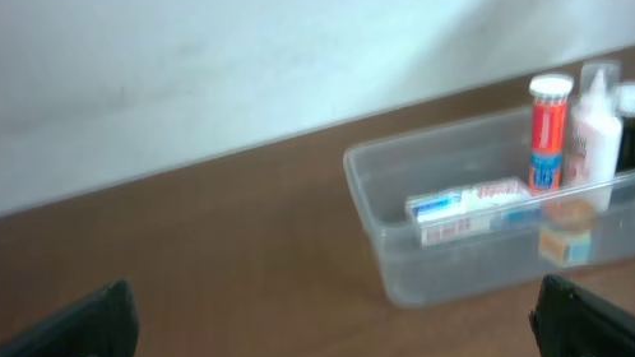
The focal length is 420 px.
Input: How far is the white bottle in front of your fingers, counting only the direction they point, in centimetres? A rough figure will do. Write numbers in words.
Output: twenty-seven centimetres
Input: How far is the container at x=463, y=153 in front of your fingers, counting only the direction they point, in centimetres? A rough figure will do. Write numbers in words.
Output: thirty-one centimetres
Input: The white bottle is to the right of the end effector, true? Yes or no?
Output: yes
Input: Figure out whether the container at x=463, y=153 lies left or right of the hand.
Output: right
